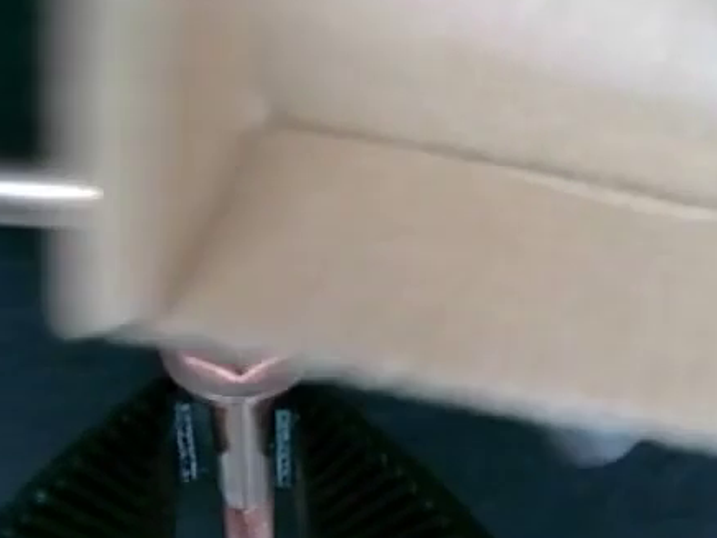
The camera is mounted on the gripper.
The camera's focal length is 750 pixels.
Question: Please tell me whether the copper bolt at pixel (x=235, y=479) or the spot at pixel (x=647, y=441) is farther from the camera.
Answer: In this photo, of the copper bolt at pixel (x=235, y=479) and the spot at pixel (x=647, y=441), the more distant one is the copper bolt at pixel (x=235, y=479).

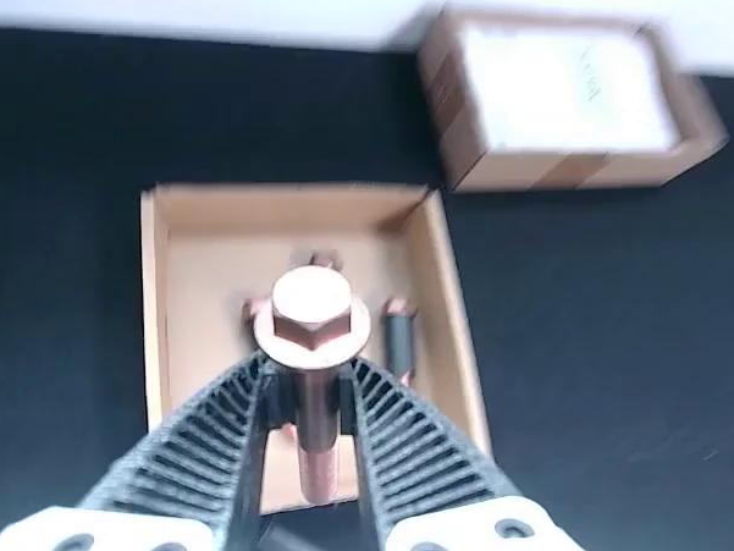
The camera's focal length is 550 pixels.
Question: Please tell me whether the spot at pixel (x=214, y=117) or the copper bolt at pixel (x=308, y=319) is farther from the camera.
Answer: In this photo, of the spot at pixel (x=214, y=117) and the copper bolt at pixel (x=308, y=319), the more distant one is the spot at pixel (x=214, y=117).

